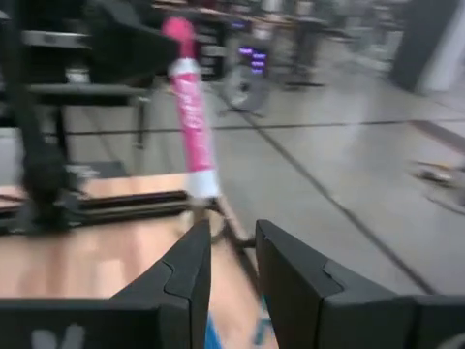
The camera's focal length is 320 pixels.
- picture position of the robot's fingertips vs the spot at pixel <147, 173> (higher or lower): lower
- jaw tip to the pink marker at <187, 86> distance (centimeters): 13.0
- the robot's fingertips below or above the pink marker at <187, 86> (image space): below
